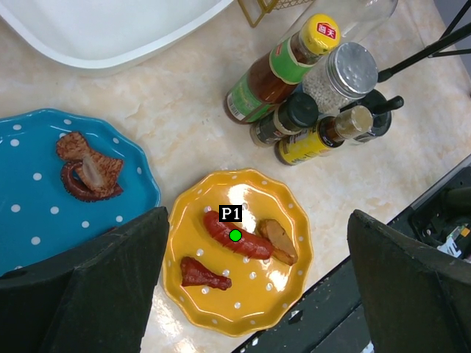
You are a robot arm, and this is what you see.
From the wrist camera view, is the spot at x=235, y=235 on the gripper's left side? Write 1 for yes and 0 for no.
1
